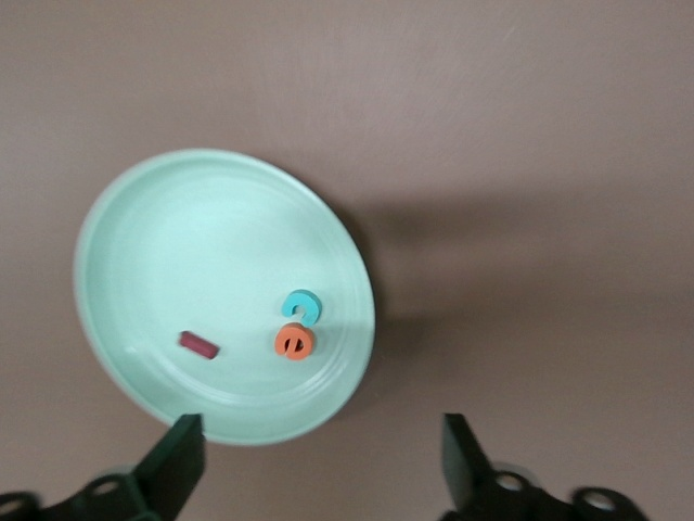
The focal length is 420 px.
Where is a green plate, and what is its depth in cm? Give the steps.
Position in the image: (198, 241)
Endpoints: (79, 238), (370, 353)
Size in the image = √((370 − 79)² + (353 − 238)²) = 313 px
True size ≈ 19.8 cm
Depth = focal length × true size / size in the image = 420 × 19.8 / 313 = 26.6 cm
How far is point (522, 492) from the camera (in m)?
0.10
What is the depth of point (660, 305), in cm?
25.4
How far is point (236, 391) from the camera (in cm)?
30.0
